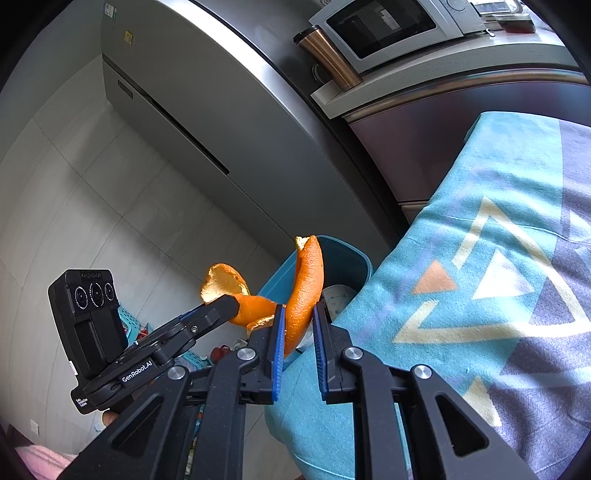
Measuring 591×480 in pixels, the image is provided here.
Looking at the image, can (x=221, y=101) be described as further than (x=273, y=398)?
Yes

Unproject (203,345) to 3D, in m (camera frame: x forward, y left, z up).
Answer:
(1.263, 0.595, -0.575)

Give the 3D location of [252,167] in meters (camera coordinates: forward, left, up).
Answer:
(0.746, 0.159, 0.309)

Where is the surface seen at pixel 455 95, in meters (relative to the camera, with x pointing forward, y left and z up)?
(0.276, -0.312, 0.315)

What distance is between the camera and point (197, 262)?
1.245 m

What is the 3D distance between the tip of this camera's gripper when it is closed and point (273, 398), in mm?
66

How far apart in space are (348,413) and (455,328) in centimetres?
9.1

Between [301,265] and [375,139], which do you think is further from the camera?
[375,139]

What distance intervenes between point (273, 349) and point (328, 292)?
1.096 feet

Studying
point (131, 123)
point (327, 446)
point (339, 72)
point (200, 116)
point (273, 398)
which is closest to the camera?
point (273, 398)

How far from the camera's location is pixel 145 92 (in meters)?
0.596

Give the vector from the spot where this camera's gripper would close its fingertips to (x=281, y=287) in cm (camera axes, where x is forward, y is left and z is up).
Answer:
(28.6, 3.0, -2.3)

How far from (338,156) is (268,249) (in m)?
0.993

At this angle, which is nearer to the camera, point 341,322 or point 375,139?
point 341,322

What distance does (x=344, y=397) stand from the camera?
0.064 meters

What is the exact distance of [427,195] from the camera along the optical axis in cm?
55.8

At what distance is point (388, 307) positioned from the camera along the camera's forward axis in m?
0.161

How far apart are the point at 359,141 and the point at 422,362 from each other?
635 millimetres

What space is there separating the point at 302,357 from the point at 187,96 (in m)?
0.800

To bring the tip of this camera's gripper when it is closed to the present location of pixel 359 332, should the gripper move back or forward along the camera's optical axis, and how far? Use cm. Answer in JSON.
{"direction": "forward", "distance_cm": 3.4}

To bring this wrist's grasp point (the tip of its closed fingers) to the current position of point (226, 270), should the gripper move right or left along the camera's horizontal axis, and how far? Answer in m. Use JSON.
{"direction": "left", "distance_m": 0.056}

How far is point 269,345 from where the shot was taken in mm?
86

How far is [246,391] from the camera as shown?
0.064m

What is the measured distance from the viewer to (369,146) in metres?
0.537

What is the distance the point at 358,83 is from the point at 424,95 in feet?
0.627

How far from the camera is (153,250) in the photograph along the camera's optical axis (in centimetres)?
108.2

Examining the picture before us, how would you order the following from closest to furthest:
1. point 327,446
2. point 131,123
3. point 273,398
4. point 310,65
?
point 273,398 → point 327,446 → point 310,65 → point 131,123
